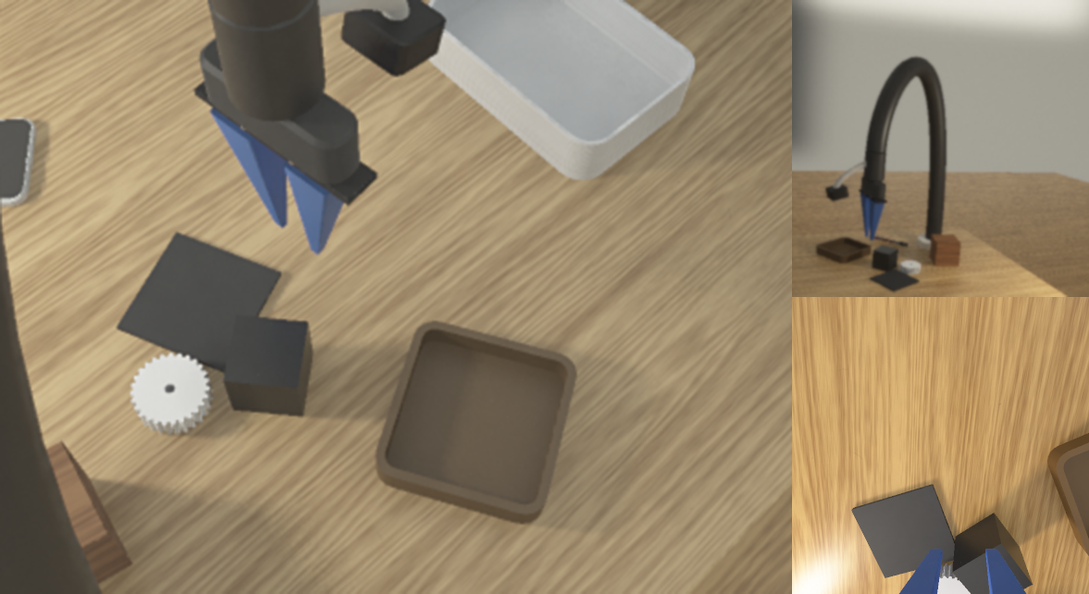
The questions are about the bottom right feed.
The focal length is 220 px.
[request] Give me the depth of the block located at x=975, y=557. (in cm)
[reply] 15.8 cm
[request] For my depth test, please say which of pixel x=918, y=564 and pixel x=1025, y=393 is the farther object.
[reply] pixel x=918, y=564
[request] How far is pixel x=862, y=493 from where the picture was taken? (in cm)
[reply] 20.9 cm
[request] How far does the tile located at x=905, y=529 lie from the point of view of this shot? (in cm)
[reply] 20.7 cm
